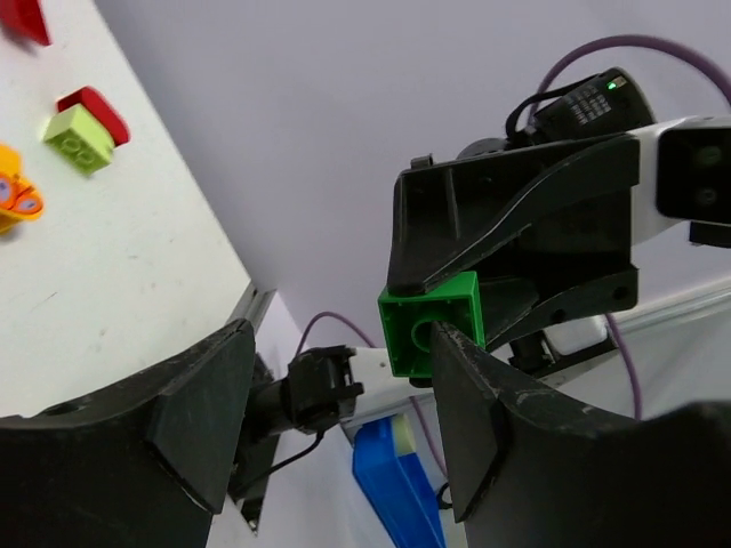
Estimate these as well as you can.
If this photo were flipped top-to-bottom, would the small dark green lego near (407,316) appear to the right or left of the green-and-lime brick near (77,136)? Answer: Right.
To shift a digital zoom from framing the small dark green lego near (407,316) to framing the green-and-lime brick near (77,136), which horizontal direction must the view pan in the image, right or left? Answer: Left.
If a horizontal line swept up the image from its bottom edge, which would it touch first, the small dark green lego near (407,316) or the green-and-lime brick near (77,136)? Answer: The small dark green lego.
